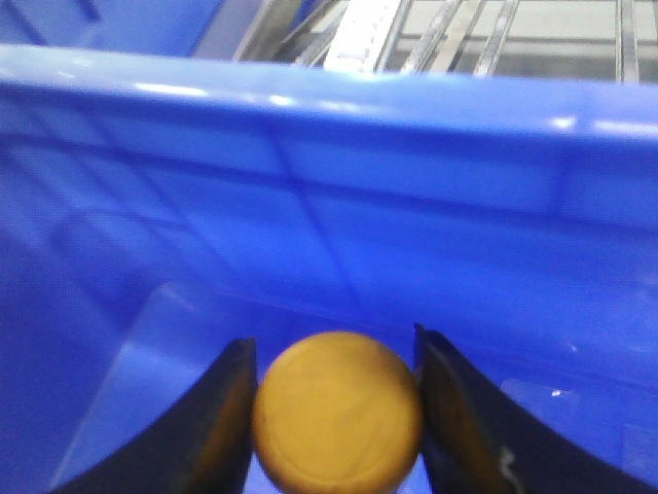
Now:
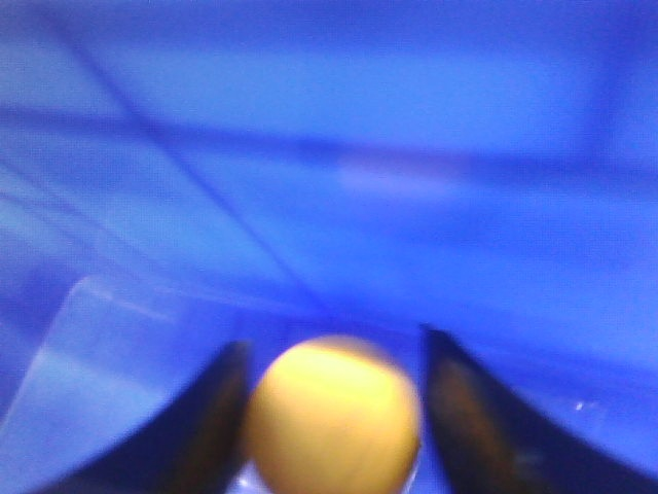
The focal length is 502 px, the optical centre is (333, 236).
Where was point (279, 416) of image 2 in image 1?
moved
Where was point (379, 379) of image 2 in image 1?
moved
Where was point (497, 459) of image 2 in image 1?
on the gripper
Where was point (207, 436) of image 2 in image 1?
on the gripper
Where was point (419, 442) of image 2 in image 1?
moved
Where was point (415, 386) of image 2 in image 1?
moved
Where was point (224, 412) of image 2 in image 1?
on the gripper
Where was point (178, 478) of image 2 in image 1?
on the gripper
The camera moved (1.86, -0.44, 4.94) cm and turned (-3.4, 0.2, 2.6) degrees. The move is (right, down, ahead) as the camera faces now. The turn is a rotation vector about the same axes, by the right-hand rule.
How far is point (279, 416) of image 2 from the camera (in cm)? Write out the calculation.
Same point in image 1: it moved, so can't triangulate
Depth by eye ~ 9.6 cm
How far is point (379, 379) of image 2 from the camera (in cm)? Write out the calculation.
Same point in image 1: it moved, so can't triangulate
Depth by eye ~ 9.9 cm
